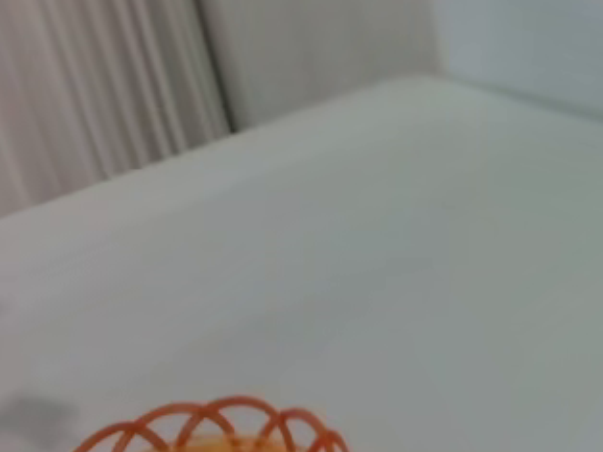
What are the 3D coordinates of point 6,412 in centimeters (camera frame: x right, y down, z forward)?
(-14.4, 9.2, 59.3)

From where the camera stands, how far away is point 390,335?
1.851 feet

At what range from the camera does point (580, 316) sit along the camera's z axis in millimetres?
535

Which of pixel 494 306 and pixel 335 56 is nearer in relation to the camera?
pixel 494 306

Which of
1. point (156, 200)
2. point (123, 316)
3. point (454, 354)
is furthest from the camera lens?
point (156, 200)

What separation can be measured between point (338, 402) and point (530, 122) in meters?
0.364

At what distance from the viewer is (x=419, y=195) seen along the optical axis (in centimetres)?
73.3

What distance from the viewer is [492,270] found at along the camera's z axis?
23.81 inches

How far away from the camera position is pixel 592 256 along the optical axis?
0.590 metres

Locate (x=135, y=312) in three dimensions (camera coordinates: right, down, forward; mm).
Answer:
(-93, 49, 670)

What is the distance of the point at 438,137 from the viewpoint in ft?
2.726

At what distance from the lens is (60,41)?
5.867ft

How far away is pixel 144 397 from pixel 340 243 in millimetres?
169

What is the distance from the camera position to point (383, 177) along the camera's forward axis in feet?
2.559

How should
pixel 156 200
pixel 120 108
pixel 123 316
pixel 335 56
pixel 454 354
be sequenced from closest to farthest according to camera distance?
pixel 454 354 → pixel 123 316 → pixel 156 200 → pixel 335 56 → pixel 120 108

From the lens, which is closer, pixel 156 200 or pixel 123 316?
pixel 123 316

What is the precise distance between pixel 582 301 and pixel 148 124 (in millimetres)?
1396

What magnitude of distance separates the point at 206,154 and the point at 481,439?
0.504 m

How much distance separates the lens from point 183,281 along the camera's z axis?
695mm

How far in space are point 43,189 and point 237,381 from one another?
1398 mm

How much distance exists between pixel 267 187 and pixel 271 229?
8.3 cm

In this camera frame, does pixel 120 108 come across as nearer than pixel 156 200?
No

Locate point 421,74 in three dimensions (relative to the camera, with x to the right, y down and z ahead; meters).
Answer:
(0.116, -0.147, 1.114)
